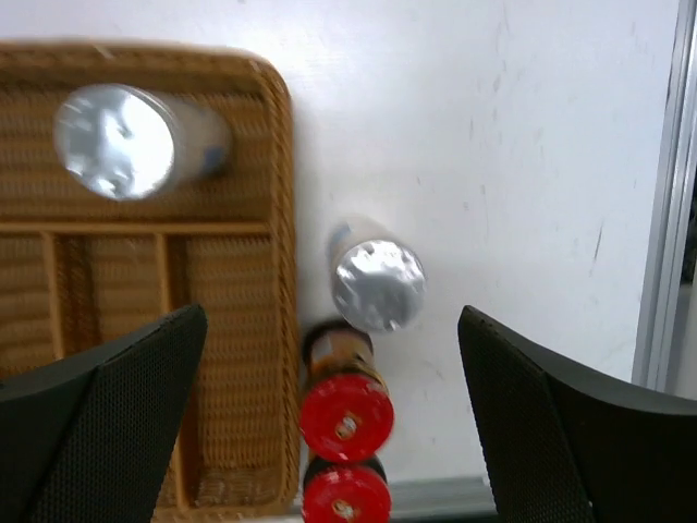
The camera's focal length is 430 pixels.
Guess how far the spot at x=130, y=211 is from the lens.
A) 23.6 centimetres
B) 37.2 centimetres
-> B)
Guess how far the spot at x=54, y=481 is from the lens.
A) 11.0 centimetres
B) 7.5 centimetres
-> B)
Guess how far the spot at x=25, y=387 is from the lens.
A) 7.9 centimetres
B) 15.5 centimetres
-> A)
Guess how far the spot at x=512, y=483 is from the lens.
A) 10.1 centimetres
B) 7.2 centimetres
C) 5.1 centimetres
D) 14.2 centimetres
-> A)
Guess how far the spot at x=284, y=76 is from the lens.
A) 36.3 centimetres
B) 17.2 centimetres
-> A)
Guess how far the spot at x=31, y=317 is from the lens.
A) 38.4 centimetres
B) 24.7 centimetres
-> A)
